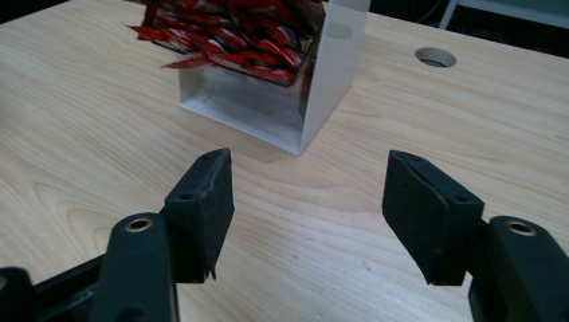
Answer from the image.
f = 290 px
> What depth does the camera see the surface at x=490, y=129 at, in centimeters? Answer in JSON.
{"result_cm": 27.8}
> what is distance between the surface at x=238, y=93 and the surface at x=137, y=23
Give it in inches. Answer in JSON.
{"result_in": 9.0}
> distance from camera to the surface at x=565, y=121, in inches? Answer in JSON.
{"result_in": 11.3}
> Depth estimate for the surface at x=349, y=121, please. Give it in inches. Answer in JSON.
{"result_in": 11.1}
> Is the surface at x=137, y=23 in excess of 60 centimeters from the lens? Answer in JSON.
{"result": false}
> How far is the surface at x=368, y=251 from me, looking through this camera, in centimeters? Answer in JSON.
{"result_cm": 19.8}
